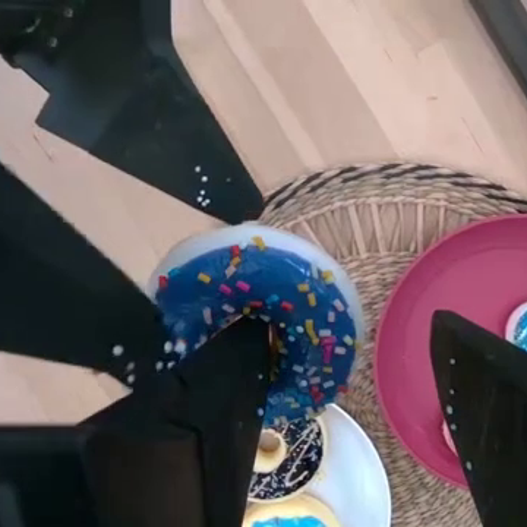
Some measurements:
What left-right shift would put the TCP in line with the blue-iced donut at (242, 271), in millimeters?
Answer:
Close to 23 mm left.
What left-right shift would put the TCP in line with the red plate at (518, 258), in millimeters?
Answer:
Close to 137 mm right.
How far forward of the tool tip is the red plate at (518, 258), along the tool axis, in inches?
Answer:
Around 8.4 in to go.
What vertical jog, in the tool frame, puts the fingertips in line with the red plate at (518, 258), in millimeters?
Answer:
The gripper should go 58 mm down.
